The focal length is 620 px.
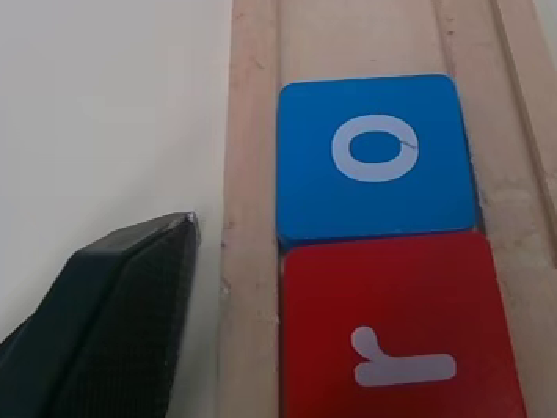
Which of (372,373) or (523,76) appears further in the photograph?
(523,76)

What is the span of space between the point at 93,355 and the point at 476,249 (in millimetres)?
52

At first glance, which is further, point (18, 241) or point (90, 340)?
point (18, 241)

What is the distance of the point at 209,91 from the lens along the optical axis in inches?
5.02

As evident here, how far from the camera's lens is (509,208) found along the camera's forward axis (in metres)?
0.093

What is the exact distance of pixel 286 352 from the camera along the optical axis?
0.278 ft

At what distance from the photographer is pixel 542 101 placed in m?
0.100

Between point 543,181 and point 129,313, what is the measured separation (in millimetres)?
64

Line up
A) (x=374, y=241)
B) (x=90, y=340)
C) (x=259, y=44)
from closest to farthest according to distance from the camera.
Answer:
(x=90, y=340), (x=374, y=241), (x=259, y=44)

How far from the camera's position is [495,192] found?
0.311 feet

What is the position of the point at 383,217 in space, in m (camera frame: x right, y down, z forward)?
(0.016, 0.001, 0.092)

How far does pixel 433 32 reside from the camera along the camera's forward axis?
11.5cm

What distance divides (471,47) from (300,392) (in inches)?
2.71

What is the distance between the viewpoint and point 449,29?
0.113m

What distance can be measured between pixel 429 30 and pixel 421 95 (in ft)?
0.068

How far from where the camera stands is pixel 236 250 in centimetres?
9.6

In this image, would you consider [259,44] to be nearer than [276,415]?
No

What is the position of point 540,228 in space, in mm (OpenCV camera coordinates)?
(40, 3, 91)

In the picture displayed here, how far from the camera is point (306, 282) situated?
8.8 cm

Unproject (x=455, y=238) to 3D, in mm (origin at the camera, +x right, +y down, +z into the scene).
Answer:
(26, 4, 88)

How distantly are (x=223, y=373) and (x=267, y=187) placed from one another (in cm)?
3.0

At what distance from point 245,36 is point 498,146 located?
0.173ft

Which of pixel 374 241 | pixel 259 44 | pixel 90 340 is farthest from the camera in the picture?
pixel 259 44
